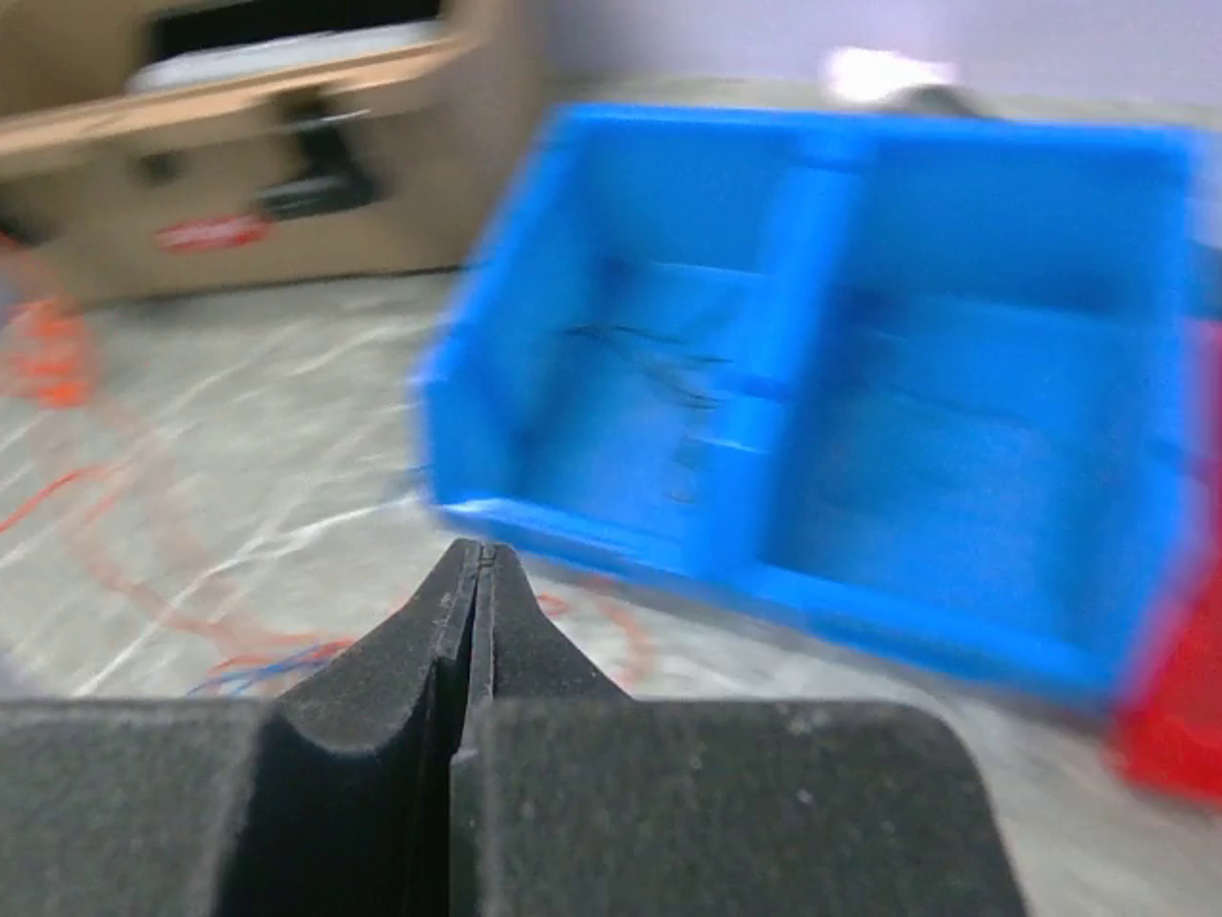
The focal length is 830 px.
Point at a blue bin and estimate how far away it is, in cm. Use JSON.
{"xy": [713, 295], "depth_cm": 51.3}
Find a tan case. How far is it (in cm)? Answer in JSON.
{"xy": [65, 123], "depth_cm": 49.5}
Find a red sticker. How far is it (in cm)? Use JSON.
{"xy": [218, 234], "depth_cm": 57.6}
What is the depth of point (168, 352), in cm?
62.7
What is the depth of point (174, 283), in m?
0.636
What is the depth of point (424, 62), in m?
0.424
